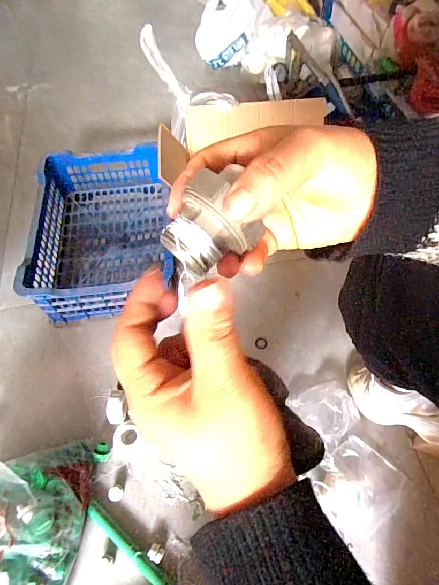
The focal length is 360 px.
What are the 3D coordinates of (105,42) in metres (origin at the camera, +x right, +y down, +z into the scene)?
(-0.479, -1.053, 1.521)

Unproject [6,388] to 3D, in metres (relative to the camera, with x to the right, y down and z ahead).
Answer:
(-0.432, 0.194, 0.731)

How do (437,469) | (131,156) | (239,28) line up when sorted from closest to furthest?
(437,469) < (131,156) < (239,28)

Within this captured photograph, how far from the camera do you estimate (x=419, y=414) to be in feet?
1.77

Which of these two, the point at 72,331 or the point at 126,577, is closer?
the point at 126,577

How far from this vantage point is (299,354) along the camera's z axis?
2.450ft

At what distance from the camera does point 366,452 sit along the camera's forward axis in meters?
0.63

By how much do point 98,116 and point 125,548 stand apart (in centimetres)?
117.7

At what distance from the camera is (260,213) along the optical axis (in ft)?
0.55

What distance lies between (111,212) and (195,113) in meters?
0.34

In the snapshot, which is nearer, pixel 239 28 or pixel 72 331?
pixel 72 331

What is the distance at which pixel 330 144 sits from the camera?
0.17 m

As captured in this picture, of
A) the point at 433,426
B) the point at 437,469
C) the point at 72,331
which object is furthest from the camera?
the point at 72,331

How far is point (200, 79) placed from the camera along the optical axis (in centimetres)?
128.0

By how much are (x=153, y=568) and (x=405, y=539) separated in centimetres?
38.7

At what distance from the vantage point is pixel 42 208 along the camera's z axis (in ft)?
2.78

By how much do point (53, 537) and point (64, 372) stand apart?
0.983 ft

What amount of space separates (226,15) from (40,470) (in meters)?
1.44

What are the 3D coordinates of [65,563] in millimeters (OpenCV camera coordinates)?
(-230, 406, 540)

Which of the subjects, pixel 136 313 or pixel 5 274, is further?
pixel 5 274

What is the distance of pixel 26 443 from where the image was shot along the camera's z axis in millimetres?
663

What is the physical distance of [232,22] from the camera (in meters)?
1.25

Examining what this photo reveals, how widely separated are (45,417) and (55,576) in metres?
0.26
